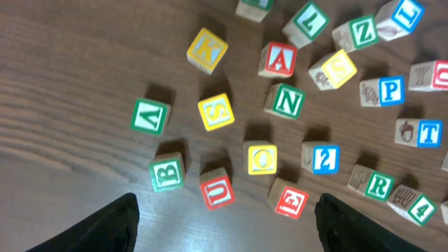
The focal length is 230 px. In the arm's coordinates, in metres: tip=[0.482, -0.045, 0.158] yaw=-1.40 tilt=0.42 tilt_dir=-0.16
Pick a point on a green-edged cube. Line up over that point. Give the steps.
Green-edged cube: pixel (151, 110)
Going straight down, the gripper lands at: (204, 147)
Offset right in the picture ≈ -0.052 m
Offset up in the picture ≈ 0.040 m
Picture right, in the arm's axes = (cos(yaw), sin(yaw)) = (cos(-1.40), sin(-1.40)) = (0.170, -0.985)
Picture up, in the arm's axes = (-sin(yaw), cos(yaw)) = (0.985, 0.170)
Move = offset right * picture right + offset up * picture up = -0.052 * (0.170, -0.985) + 0.040 * (0.985, 0.170) = (0.031, 0.058) m
Goal = tip + move = (0.482, -0.045) + (0.031, 0.058) = (0.513, 0.013) m
Length of the move = sqrt(0.031^2 + 0.058^2) = 0.066 m
Lined up already (within 0.02 m)? 0.066 >= 0.02, so no
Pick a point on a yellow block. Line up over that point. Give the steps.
Yellow block: pixel (215, 108)
Going straight down, the gripper lands at: (204, 147)
Offset right in the picture ≈ 0.009 m
Offset up in the picture ≈ 0.044 m
Picture right, in the arm's axes = (cos(yaw), sin(yaw)) = (cos(-1.40), sin(-1.40)) = (0.170, -0.985)
Picture up, in the arm's axes = (-sin(yaw), cos(yaw)) = (0.985, 0.170)
Move = offset right * picture right + offset up * picture up = 0.009 * (0.170, -0.985) + 0.044 * (0.985, 0.170) = (0.045, -0.001) m
Goal = tip + move = (0.482, -0.045) + (0.045, -0.001) = (0.527, -0.046) m
Length of the move = sqrt(0.045^2 + (-0.001)^2) = 0.045 m
Lined up already (within 0.02 m)? 0.045 >= 0.02, so no
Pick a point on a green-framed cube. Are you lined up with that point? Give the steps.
Green-framed cube: pixel (285, 101)
Going straight down, the gripper lands at: (204, 147)
Offset right in the picture ≈ 0.080 m
Offset up in the picture ≈ 0.052 m
Picture right, in the arm's axes = (cos(yaw), sin(yaw)) = (cos(-1.40), sin(-1.40)) = (0.170, -0.985)
Picture up, in the arm's axes = (-sin(yaw), cos(yaw)) = (0.985, 0.170)
Move = offset right * picture right + offset up * picture up = 0.080 * (0.170, -0.985) + 0.052 * (0.985, 0.170) = (0.065, -0.070) m
Goal = tip + move = (0.482, -0.045) + (0.065, -0.070) = (0.547, -0.115) m
Length of the move = sqrt(0.065^2 + (-0.070)^2) = 0.096 m
Lined up (within 0.02 m)? 0.096 >= 0.02, so no
